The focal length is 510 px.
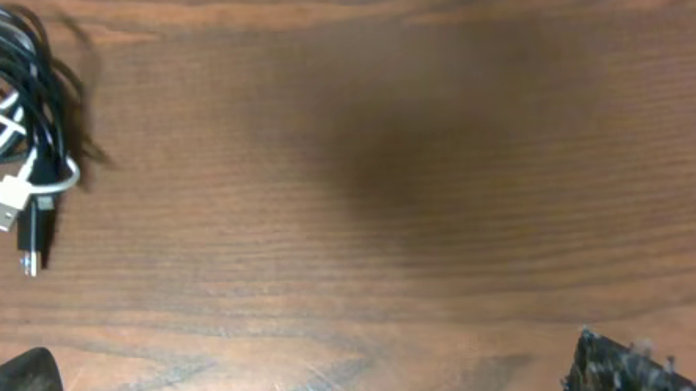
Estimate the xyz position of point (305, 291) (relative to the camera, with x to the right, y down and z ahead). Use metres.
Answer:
(-0.022, 0.049, 0.256)

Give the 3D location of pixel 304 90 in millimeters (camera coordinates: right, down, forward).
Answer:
(-25, -57, 278)

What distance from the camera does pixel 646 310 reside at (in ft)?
0.85

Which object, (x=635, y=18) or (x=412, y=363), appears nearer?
(x=412, y=363)

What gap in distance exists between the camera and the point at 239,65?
280 millimetres

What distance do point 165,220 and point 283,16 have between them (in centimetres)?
13.1

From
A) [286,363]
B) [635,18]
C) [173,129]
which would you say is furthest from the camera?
[635,18]

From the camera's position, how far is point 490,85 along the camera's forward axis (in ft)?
0.92

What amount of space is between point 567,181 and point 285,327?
0.532 feet

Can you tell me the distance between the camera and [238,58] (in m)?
0.28

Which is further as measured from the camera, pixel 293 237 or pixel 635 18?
pixel 635 18

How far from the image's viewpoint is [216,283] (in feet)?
0.84

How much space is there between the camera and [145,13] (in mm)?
285

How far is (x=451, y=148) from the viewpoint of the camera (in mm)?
274

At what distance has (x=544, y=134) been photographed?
27.7cm

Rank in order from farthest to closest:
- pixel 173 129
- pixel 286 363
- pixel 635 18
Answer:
pixel 635 18 > pixel 173 129 > pixel 286 363

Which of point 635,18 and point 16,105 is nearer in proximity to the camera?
point 16,105

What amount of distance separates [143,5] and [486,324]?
10.05 inches

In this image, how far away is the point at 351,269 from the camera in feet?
0.85

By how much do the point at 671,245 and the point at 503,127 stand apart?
0.10 metres

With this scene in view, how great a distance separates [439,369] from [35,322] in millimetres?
207

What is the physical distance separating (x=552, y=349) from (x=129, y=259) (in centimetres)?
21.7

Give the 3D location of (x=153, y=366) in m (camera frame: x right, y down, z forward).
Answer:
(-0.098, 0.086, 0.246)
